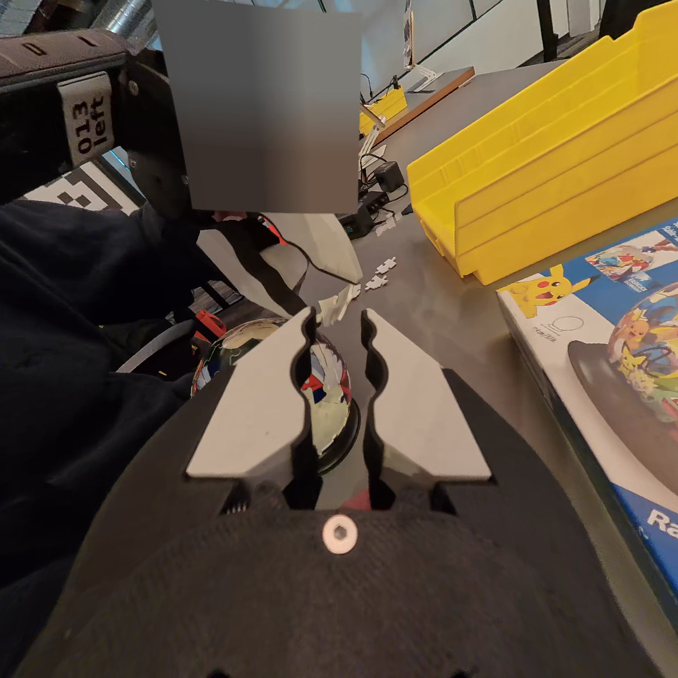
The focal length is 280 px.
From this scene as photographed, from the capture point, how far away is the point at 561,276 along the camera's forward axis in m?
0.19

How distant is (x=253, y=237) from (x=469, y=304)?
8.65 inches

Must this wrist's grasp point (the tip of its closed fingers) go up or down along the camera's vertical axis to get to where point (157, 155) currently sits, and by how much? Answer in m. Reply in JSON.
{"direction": "up", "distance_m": 0.086}

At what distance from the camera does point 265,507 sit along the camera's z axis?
5.6cm

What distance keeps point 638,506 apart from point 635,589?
51 millimetres

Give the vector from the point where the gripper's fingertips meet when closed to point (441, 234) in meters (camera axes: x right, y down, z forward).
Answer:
(0.114, -0.102, 0.165)

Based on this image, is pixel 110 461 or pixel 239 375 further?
pixel 110 461

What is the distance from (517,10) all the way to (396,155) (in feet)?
13.66

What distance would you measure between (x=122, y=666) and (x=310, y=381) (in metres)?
0.16

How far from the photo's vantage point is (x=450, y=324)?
0.943 feet

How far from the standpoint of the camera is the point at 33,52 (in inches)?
4.34

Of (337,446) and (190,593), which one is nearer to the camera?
(190,593)

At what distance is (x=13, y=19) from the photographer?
7.426 ft

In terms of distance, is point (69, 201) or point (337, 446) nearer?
point (337, 446)

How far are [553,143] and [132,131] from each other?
0.47 metres

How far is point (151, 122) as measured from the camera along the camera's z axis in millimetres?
147

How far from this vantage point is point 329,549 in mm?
48

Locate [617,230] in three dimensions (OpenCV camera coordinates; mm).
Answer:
(251, -97, 256)

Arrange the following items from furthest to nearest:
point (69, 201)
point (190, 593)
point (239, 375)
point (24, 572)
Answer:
point (69, 201)
point (24, 572)
point (239, 375)
point (190, 593)

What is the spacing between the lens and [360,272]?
0.15 m

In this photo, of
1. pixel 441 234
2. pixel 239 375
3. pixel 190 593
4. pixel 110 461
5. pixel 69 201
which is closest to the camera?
pixel 190 593

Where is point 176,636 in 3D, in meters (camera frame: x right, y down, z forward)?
(-0.022, 0.041, 0.039)

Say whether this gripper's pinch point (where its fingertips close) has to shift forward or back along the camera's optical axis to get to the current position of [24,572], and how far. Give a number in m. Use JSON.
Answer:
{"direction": "forward", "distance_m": 0.037}

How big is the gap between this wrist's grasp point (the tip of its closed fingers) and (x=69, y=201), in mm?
751

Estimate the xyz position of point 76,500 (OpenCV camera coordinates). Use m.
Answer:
(-0.202, 0.125, 0.219)

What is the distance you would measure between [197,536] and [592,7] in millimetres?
5398

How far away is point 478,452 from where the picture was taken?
0.222 feet
